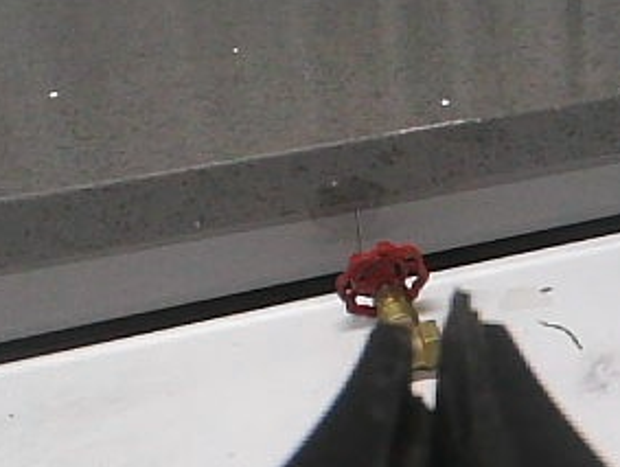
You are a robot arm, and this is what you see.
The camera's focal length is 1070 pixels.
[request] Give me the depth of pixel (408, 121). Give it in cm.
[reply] 61.8cm.
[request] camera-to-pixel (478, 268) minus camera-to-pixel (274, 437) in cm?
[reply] 11.2cm.
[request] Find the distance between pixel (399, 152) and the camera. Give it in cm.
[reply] 61.2cm.
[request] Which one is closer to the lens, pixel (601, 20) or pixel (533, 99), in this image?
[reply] Pixel (533, 99).
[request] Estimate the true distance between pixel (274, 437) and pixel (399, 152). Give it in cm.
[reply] 17.6cm.
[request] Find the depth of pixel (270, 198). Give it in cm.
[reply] 61.4cm.
